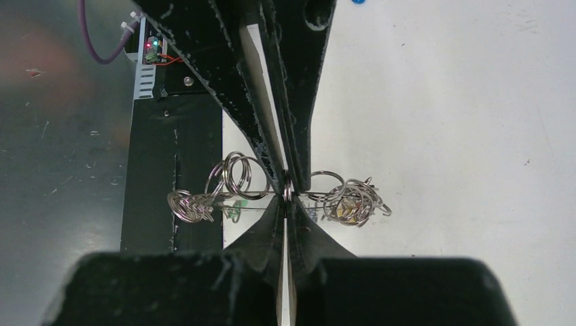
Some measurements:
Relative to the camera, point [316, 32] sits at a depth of 0.08 meters.
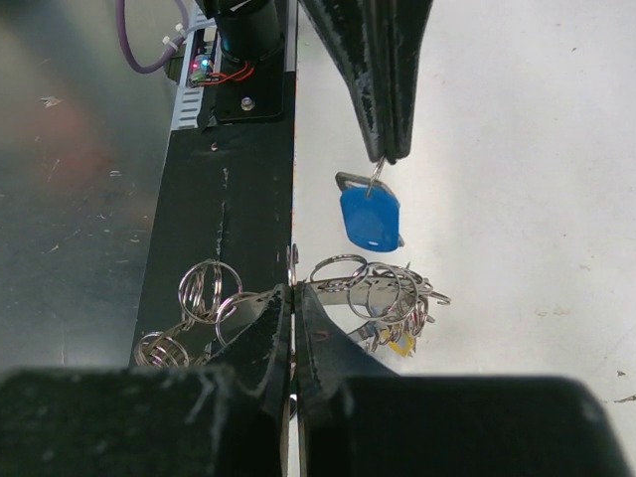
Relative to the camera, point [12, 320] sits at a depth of 0.36 meters.
